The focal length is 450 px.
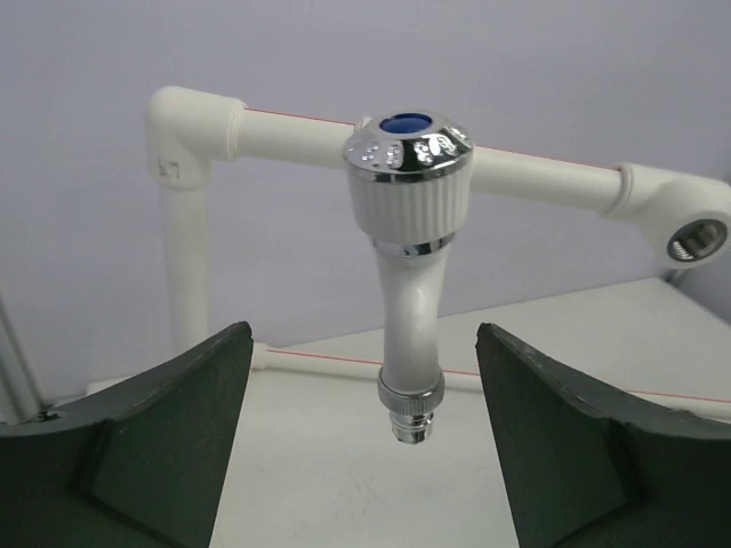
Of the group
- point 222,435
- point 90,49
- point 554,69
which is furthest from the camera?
point 554,69

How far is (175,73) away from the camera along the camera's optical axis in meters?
0.379

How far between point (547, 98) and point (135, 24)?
46.7 centimetres

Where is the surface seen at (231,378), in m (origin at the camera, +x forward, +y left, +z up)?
(0.128, 0.040, -0.028)

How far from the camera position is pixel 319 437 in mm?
521

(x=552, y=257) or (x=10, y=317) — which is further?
(x=552, y=257)

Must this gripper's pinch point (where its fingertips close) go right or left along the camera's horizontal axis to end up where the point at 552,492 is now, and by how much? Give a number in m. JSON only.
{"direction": "right", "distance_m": 0.039}

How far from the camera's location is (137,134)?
39.5cm

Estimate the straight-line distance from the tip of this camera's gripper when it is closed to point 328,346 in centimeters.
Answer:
50.2

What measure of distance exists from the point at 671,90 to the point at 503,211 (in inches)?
12.02

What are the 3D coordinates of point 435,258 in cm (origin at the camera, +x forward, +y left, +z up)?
(14.1, -2.1, 0.7)

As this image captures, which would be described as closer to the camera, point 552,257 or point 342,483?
point 342,483

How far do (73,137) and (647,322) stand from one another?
2.976ft

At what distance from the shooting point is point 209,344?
12.2 cm

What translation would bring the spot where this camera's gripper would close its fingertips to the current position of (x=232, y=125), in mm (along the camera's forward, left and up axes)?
(72, 66, 95)

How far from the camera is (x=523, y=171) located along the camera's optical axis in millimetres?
242

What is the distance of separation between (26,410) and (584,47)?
77.2 centimetres

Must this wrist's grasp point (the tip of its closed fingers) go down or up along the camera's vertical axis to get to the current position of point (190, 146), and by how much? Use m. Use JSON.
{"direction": "up", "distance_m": 0.085}

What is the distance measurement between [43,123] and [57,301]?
184 millimetres

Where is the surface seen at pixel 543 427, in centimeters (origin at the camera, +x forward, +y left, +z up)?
(9.5, -3.7, -3.1)

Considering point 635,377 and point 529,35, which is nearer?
point 529,35

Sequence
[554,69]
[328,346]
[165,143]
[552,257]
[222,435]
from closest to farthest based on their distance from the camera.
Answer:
[222,435]
[165,143]
[554,69]
[328,346]
[552,257]

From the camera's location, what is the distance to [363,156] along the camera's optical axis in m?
0.125

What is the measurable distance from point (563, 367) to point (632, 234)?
881 millimetres

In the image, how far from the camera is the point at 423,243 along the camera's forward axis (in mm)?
134

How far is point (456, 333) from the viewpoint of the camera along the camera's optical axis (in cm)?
70.9

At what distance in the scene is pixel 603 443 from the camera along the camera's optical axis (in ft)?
0.230
